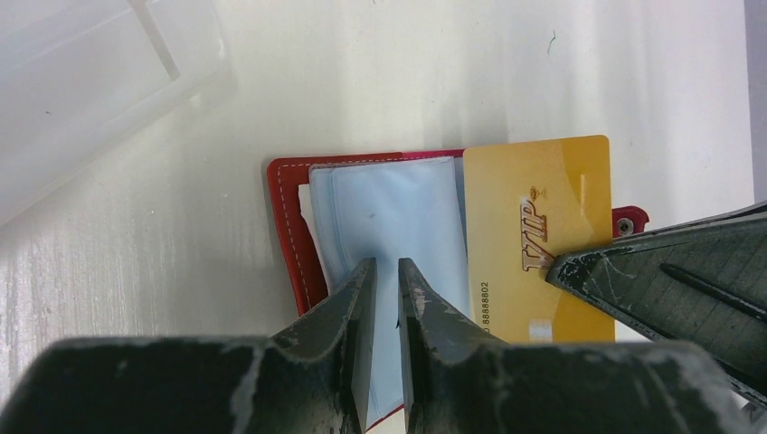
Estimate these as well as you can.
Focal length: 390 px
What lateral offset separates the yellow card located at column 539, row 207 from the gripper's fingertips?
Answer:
right by 2.4 inches
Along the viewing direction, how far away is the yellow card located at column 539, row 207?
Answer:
about 6.0 inches
